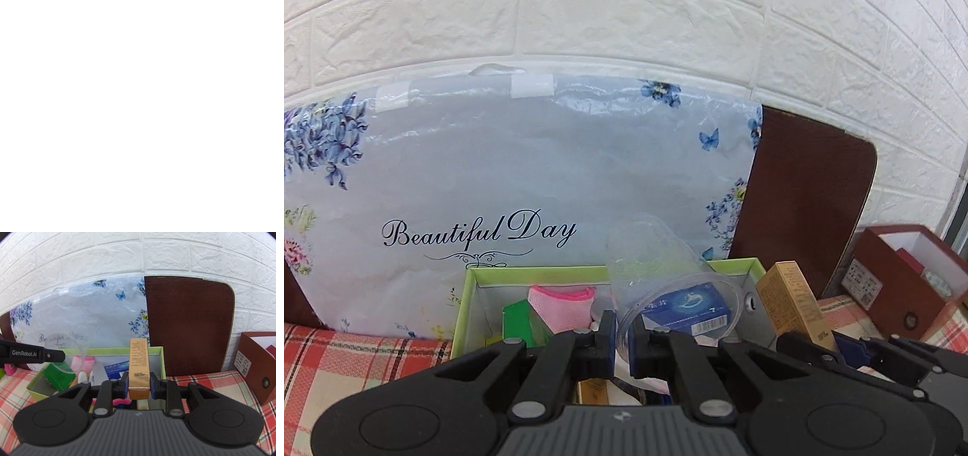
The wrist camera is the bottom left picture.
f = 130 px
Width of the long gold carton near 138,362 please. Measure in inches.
0.8 in, roughly.
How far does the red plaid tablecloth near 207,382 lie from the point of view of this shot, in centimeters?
Its depth is about 27.5 cm.
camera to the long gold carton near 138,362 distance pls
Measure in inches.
About 5.5 in from the camera.
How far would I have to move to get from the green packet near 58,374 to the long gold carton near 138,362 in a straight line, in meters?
My estimate is 0.199 m.
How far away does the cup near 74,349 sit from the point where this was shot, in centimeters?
It's about 30.4 cm away.
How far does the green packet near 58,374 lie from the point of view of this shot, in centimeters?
23.1 cm, roughly.
